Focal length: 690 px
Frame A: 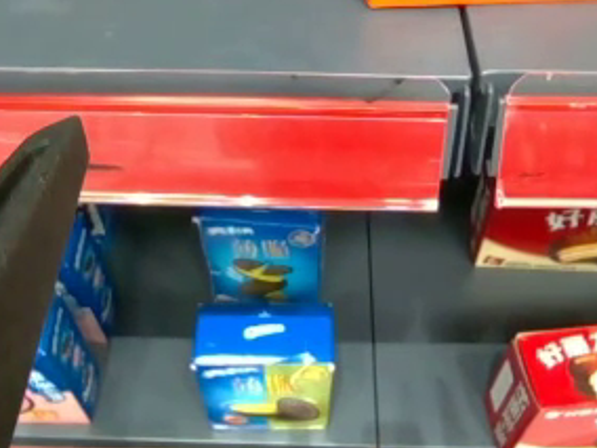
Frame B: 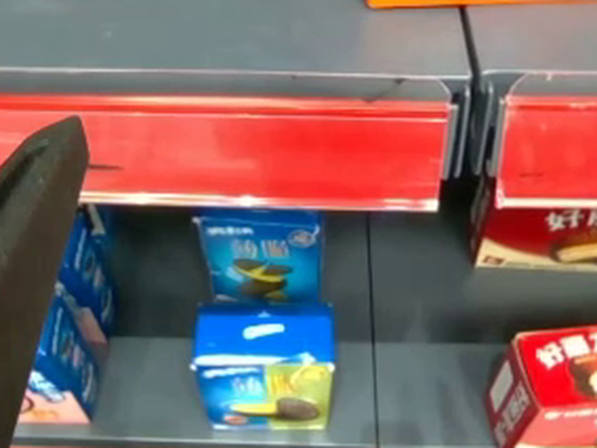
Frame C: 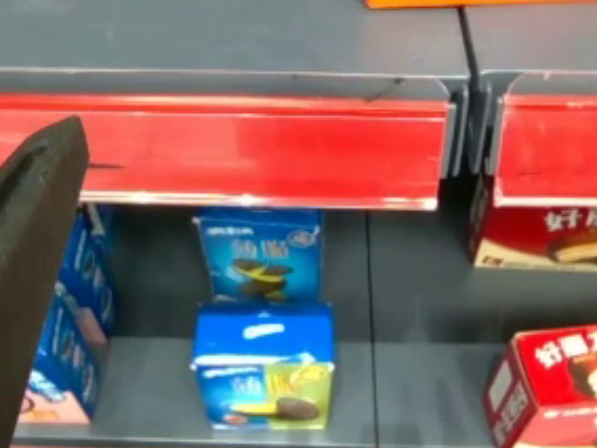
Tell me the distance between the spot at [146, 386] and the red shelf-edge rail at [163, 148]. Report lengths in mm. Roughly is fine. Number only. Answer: 399
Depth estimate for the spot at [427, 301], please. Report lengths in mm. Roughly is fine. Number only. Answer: 646
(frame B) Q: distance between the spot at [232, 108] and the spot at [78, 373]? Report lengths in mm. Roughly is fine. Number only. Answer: 388
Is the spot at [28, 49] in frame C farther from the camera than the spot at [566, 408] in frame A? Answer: no
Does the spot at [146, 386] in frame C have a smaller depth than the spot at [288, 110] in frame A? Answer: no
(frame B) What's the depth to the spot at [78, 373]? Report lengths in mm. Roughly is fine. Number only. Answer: 553
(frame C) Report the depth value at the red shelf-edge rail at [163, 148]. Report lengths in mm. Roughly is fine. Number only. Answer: 241
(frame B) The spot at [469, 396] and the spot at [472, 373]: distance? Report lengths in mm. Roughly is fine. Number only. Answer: 20
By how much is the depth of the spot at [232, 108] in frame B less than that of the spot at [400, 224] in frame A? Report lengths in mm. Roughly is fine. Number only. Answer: 454
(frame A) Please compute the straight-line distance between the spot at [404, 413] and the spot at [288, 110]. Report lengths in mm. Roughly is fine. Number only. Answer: 422
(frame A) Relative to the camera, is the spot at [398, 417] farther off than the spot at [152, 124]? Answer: yes
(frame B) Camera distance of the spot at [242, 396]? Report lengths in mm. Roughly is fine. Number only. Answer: 521
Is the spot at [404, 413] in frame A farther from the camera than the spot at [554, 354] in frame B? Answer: yes
